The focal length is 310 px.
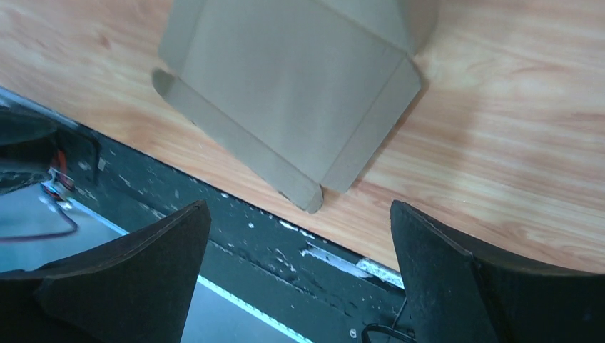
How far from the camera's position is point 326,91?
10.26 inches

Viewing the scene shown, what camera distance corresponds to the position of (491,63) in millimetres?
207

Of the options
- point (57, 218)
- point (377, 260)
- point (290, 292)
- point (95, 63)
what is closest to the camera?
point (377, 260)

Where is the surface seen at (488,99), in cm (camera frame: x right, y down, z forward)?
(13.2, -4.9, 21.3)

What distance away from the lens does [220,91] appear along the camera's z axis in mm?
306

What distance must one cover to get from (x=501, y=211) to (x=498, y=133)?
2.29 inches

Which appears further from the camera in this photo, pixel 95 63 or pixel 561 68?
pixel 95 63

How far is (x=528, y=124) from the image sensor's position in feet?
0.677

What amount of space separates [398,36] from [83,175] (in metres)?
0.440

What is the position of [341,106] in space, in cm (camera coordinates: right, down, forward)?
(3.5, -5.3, 25.8)

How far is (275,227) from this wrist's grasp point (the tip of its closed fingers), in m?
0.171

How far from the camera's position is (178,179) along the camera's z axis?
35.6cm

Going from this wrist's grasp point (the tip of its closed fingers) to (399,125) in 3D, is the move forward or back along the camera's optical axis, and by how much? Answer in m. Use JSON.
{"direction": "forward", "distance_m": 0.093}

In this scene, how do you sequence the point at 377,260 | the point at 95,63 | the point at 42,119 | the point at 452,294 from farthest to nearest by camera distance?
the point at 42,119 → the point at 95,63 → the point at 377,260 → the point at 452,294

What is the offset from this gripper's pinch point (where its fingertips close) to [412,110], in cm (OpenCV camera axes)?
(9.3, -6.4, 8.6)

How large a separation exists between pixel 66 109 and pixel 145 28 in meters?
0.193

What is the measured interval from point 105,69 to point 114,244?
362 mm

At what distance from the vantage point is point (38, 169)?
0.410 metres

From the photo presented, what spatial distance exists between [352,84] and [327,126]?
4.0 cm

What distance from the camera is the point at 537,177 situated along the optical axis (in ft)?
0.693

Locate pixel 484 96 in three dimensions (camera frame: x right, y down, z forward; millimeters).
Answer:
(130, -51, 214)

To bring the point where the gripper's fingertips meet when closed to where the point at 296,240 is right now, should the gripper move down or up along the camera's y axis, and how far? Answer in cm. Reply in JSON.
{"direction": "down", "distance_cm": 5.3}

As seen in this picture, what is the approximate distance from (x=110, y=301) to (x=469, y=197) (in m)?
0.238

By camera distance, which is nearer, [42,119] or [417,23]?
[417,23]

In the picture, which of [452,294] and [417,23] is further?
[417,23]

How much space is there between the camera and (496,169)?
22.1cm

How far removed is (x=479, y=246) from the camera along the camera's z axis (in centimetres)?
8.7
